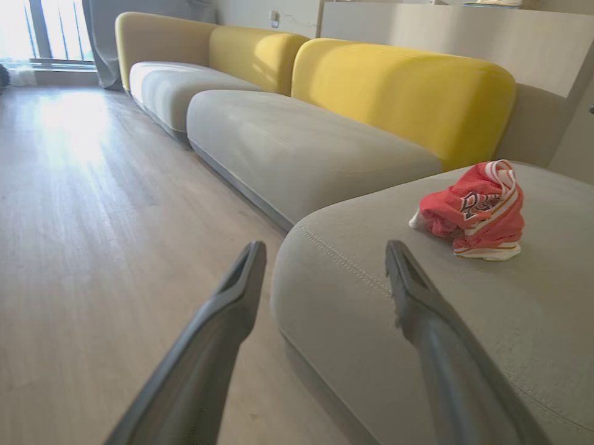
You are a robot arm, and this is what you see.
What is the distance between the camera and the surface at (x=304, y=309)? 51.9 centimeters
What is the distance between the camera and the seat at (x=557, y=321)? 33.7 centimeters
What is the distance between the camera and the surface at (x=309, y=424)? 56.4 centimeters
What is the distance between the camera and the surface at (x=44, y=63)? 290.0 centimeters
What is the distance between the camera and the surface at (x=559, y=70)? 97.9 centimeters
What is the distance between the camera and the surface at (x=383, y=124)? 126.2 centimeters
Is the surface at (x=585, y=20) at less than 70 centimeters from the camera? no
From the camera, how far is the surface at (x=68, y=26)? 291.3 centimeters
